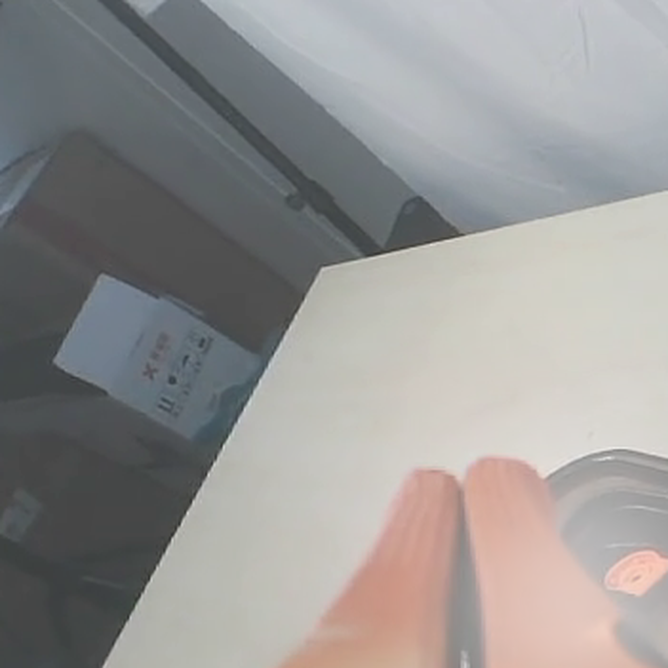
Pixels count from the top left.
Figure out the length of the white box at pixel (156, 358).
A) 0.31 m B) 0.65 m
A)
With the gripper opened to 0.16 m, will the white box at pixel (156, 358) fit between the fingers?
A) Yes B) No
B)
